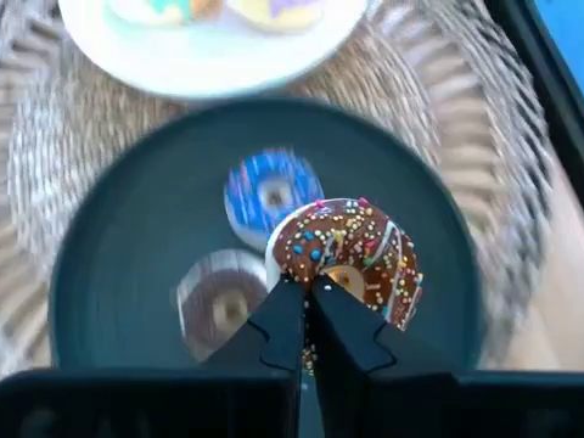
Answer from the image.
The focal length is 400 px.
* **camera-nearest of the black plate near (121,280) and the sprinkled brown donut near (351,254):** the sprinkled brown donut
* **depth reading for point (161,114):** 23.8 centimetres
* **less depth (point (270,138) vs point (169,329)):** point (169,329)
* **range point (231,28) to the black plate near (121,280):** 17.0 centimetres
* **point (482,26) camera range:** 26.2 centimetres
